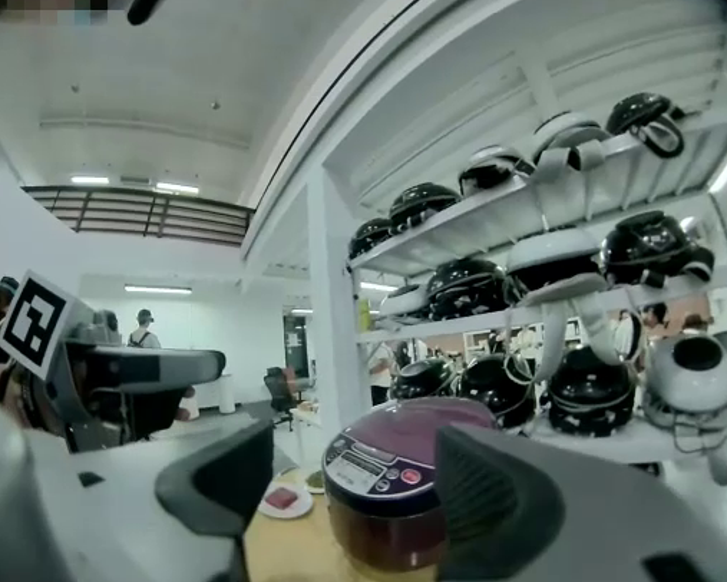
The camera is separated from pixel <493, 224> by 3.0 ft.
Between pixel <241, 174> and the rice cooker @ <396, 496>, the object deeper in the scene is pixel <241, 174>.
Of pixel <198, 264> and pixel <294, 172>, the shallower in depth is pixel <294, 172>.
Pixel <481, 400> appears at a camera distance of 2.3 ft.
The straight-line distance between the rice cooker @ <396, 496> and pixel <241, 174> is 21.6 ft.
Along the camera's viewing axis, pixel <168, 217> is 8.7 ft out.
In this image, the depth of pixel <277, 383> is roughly 11.7 ft.
